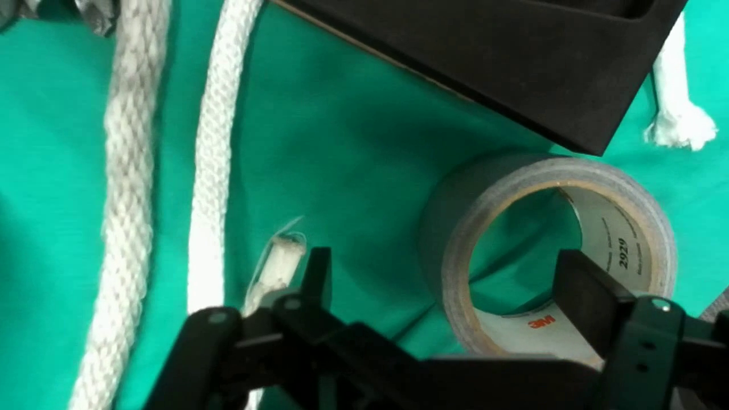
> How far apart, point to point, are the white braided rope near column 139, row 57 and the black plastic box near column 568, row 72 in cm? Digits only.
16.3
